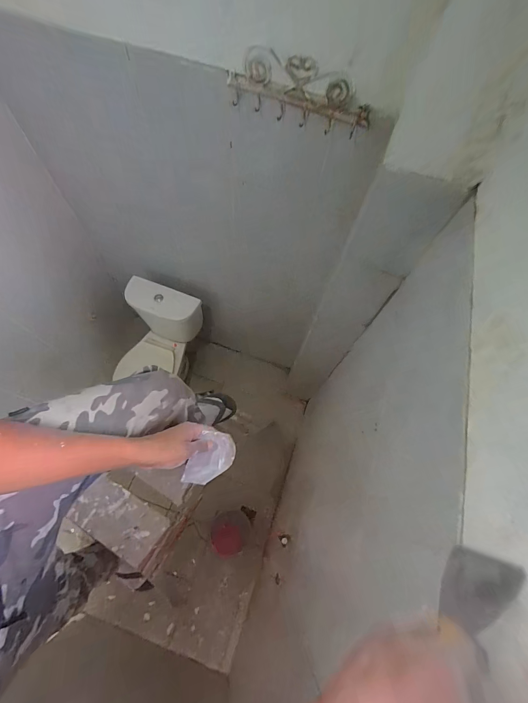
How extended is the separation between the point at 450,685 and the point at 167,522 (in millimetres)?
571

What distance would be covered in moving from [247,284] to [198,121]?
2.563 ft

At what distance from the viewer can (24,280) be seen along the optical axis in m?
1.106

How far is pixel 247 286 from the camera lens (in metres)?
1.619

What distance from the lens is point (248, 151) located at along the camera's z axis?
0.937 meters

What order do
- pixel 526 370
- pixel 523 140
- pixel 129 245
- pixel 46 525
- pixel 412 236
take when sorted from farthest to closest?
pixel 129 245 > pixel 412 236 > pixel 523 140 > pixel 46 525 > pixel 526 370

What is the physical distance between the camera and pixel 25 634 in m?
0.444

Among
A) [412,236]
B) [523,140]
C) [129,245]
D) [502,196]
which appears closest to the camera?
[523,140]

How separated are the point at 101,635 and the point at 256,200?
2346 mm

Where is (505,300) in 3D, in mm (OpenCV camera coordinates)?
(448, -94, 545)

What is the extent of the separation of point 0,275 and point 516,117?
4.948ft

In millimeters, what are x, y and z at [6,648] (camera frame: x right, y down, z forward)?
(-356, 410, 406)

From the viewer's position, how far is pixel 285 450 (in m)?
2.071

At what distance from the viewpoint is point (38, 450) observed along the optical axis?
1.217 ft

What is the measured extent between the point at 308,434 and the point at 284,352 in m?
0.597

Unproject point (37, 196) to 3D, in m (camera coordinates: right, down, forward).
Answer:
(-0.747, -0.514, 0.971)

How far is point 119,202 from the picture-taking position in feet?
4.078

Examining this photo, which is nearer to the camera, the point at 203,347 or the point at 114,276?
the point at 114,276

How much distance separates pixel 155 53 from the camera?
732 millimetres

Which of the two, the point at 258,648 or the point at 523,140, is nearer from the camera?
the point at 523,140

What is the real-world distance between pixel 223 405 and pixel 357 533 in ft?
4.400

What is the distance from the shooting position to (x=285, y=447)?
2073mm
